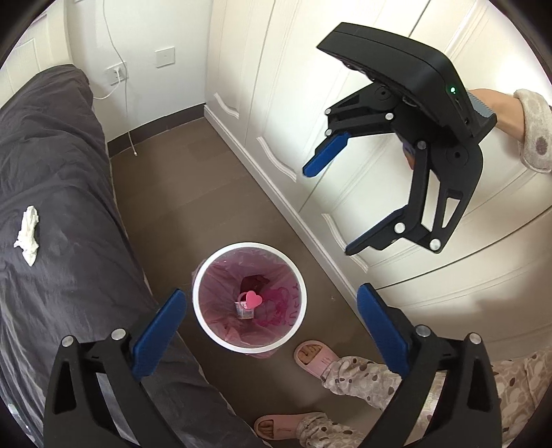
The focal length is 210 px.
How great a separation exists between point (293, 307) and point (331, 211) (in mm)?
308

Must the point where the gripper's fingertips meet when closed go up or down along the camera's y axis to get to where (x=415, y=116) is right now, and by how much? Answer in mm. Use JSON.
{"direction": "up", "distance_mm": 115}

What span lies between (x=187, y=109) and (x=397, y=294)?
1.172 m

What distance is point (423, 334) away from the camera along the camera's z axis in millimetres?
62

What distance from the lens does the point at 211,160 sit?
2.913 feet

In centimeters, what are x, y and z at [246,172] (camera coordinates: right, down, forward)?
(-12.8, -25.5, 90.4)

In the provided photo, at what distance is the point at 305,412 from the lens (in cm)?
55.3

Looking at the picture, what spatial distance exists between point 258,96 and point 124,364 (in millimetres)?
724

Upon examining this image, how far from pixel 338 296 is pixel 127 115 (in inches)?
45.87

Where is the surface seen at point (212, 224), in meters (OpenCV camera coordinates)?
(-0.234, -0.023, 0.769)

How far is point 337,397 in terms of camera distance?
599mm

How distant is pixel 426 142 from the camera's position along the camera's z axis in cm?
10.6

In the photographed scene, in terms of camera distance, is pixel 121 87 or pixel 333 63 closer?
pixel 333 63

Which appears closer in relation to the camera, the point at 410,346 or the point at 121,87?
the point at 410,346

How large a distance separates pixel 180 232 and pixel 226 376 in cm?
53.0

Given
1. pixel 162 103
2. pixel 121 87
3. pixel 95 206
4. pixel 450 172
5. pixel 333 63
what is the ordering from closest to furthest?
pixel 450 172, pixel 95 206, pixel 333 63, pixel 121 87, pixel 162 103

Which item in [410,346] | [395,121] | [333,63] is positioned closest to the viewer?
[410,346]

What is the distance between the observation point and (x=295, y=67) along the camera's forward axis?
0.416 m

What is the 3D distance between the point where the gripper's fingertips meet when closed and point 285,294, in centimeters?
41.5

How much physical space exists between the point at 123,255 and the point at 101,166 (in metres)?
0.224

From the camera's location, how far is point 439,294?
1.335ft

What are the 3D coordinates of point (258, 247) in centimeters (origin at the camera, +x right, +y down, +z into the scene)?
(-4.0, 3.9, 49.5)

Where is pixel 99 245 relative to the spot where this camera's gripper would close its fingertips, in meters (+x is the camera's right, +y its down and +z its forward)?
(-0.266, -0.013, 0.110)

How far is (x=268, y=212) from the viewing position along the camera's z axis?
85.1cm

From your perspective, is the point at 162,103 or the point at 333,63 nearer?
the point at 333,63

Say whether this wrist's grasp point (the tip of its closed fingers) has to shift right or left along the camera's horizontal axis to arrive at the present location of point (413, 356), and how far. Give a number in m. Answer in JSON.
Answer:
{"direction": "right", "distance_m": 0.052}

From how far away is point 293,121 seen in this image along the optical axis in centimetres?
54.3
